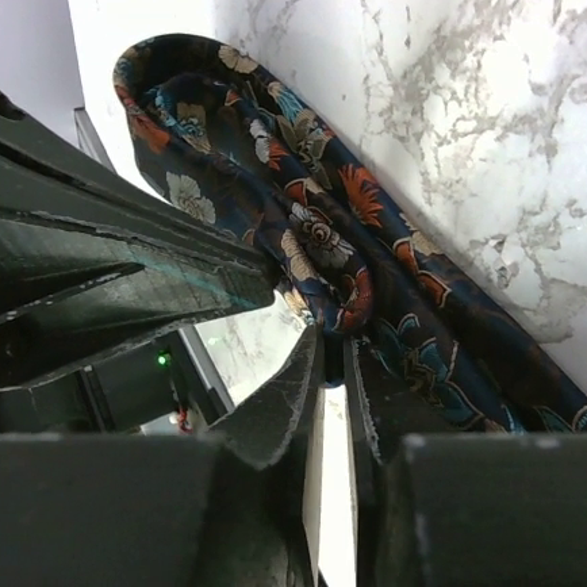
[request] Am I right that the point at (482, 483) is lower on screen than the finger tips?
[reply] yes
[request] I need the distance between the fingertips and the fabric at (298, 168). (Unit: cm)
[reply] roughly 5.3 cm
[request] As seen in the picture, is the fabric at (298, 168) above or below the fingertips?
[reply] above
